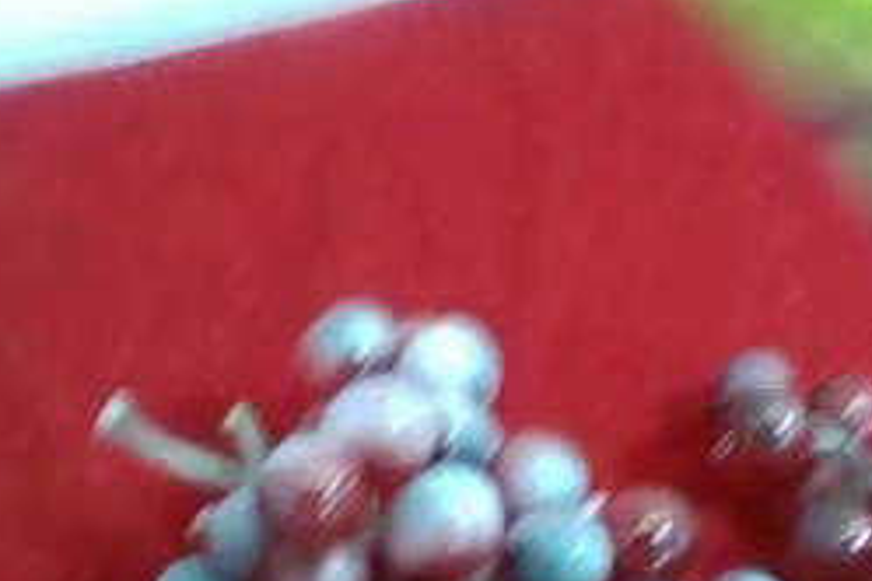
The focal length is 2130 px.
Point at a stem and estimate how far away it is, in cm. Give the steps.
Position in the image: (124, 425)
Opposite edges: (102, 409), (231, 486)
Size in pixels = sqrt((231 - 102)^2 + (486 - 409)^2) = 150 px
True size ≈ 2.8 cm
Distance from the camera = focal length * true size / size in pixels = 2130 * 2.8 / 150 = 39.8 cm
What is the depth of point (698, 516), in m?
0.42
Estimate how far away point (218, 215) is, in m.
0.45
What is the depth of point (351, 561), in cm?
34.7
